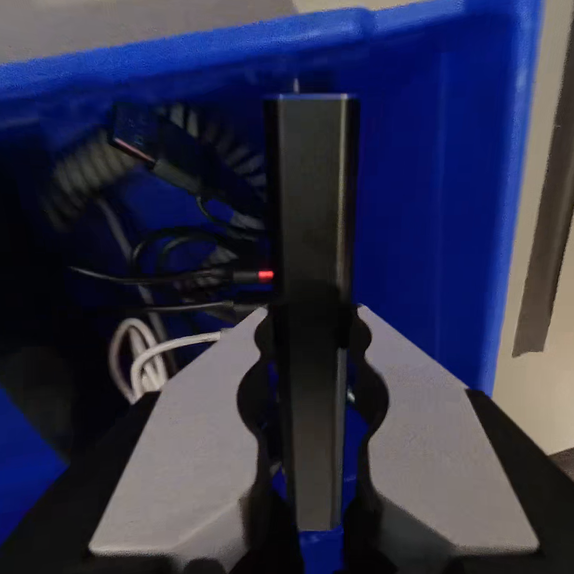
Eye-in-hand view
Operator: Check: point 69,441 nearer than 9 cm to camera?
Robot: No
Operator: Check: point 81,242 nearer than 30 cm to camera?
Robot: Yes
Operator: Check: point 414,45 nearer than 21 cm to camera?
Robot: Yes
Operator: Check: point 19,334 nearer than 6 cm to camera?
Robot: No
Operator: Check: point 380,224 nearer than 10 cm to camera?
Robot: No
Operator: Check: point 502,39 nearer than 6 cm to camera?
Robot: No
